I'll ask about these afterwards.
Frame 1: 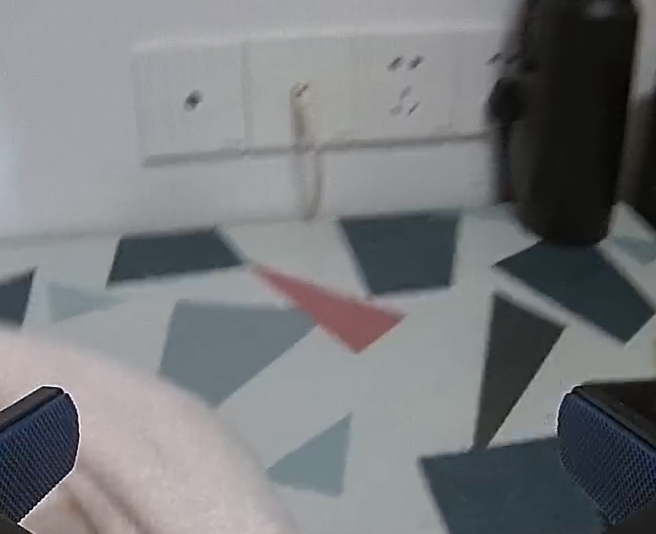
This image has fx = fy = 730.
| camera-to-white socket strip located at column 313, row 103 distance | 60.1 centimetres. |
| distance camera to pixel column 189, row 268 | 58.0 centimetres. |
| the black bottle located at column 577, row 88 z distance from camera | 53.4 centimetres. |
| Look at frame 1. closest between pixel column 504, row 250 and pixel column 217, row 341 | Pixel column 217, row 341. |
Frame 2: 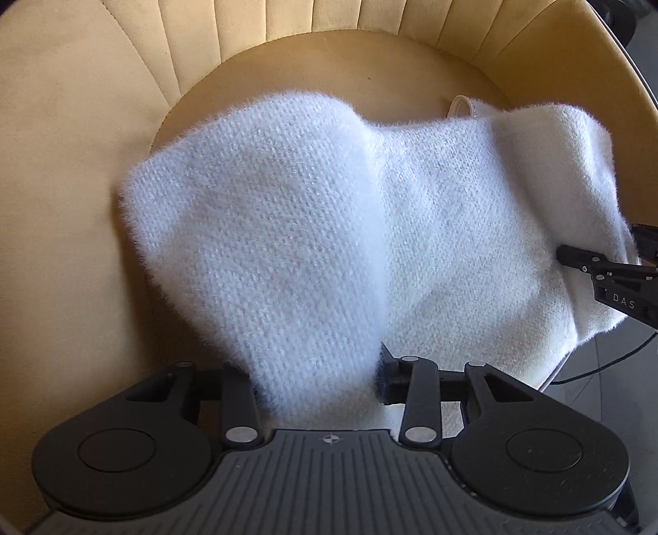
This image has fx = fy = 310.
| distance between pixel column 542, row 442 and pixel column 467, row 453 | 1.9 centimetres. |
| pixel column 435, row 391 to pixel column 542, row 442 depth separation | 3.2 centimetres. |
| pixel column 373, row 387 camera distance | 10.0 centimetres. |
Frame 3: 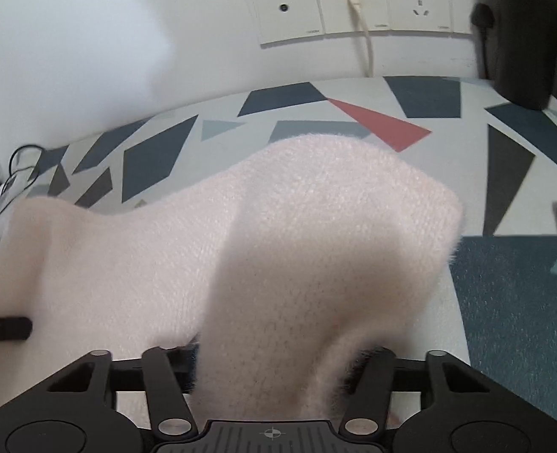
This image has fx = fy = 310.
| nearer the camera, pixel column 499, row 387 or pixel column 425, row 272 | Pixel column 499, row 387. |
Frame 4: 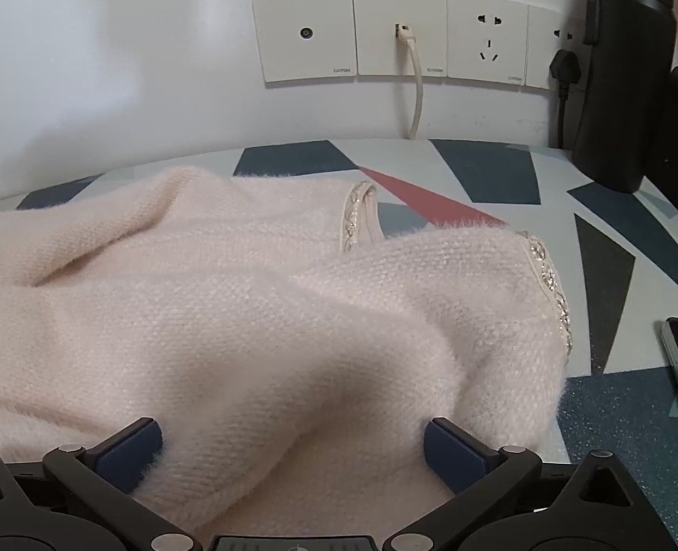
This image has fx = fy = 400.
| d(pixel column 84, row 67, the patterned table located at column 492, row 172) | 40.0 centimetres. |
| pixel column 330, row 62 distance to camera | 34.2 centimetres. |
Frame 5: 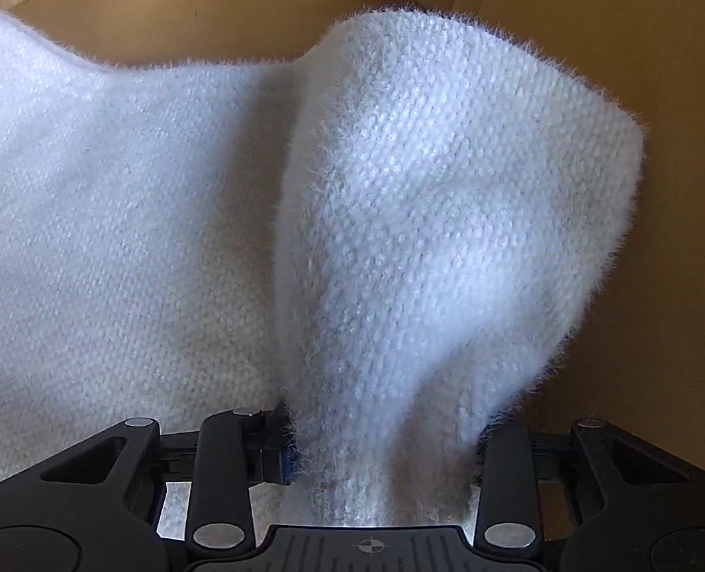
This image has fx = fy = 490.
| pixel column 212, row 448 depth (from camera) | 8.2 centimetres. |
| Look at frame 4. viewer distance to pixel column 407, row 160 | 34.9 centimetres. |
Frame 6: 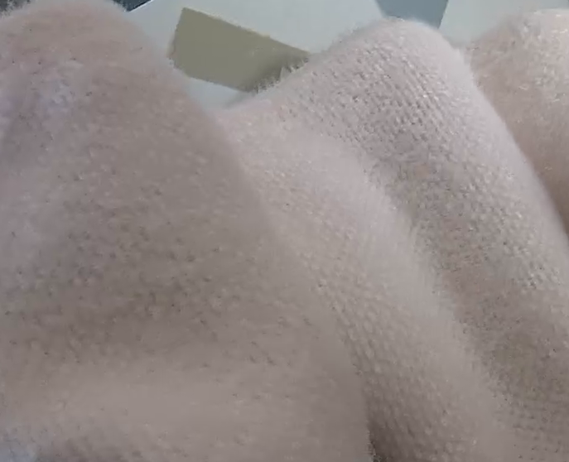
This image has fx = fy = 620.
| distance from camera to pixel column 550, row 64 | 22.1 centimetres. |
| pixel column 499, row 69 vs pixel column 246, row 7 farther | Pixel column 246, row 7. |
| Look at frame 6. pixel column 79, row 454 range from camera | 8.5 centimetres. |
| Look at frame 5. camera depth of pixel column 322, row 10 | 28.4 centimetres. |
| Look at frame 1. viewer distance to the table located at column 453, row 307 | 52.6 centimetres. |
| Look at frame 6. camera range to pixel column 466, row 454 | 13.0 centimetres. |
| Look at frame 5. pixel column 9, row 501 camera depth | 5.5 centimetres. |
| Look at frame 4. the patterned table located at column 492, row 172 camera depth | 33.6 centimetres. |
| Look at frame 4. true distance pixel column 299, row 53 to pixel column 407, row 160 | 13.8 centimetres. |
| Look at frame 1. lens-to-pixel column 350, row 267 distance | 57.6 centimetres. |
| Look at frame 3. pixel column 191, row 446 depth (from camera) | 4.7 centimetres. |
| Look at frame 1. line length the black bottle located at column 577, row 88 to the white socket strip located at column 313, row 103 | 21.4 centimetres. |
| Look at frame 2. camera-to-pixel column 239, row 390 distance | 8.2 centimetres. |
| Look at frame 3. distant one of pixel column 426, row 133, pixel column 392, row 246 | Pixel column 426, row 133. |
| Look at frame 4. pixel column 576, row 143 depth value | 35.2 centimetres. |
